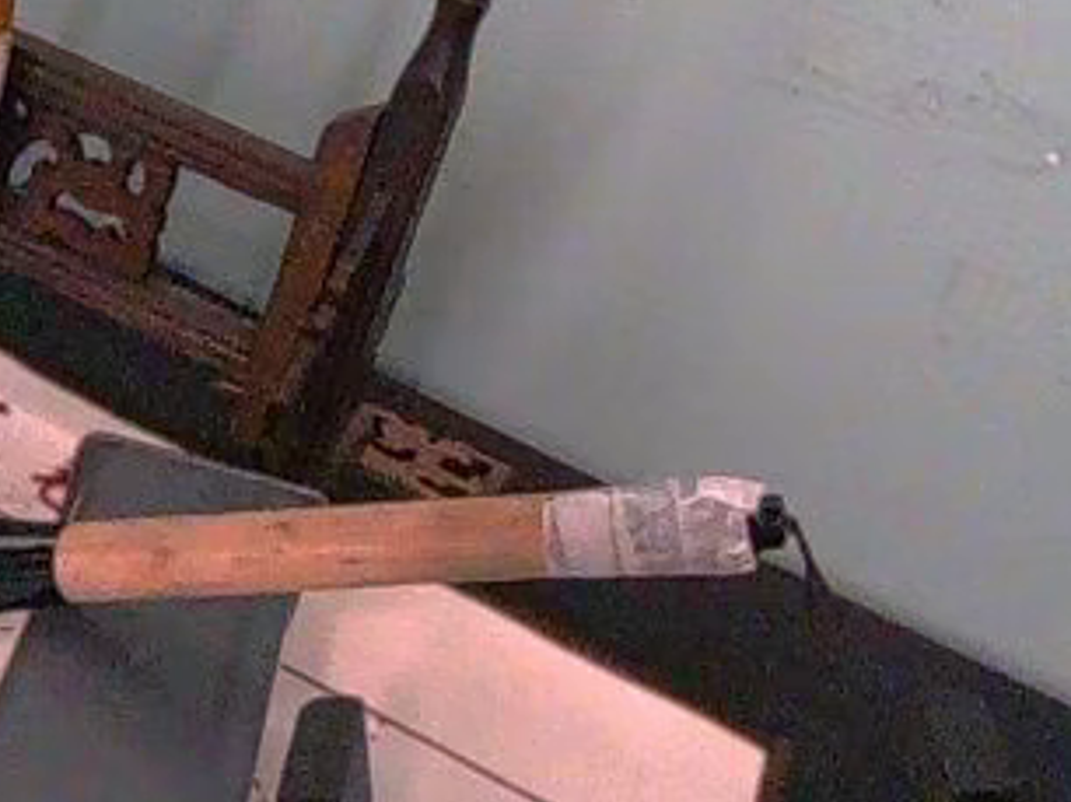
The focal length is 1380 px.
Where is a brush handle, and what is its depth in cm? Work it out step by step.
Location: (684, 527)
Opposite edges: (53, 562), (749, 524)
Apparent span = √((749 − 53)² + (562 − 524)²) = 697 px
Actual span ≈ 11.1 cm
Distance = focal length × actual span / apparent span = 1380 × 11.1 / 697 = 22.0 cm
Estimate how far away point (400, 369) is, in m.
0.46
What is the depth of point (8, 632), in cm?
30.5
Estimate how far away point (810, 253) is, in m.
0.41
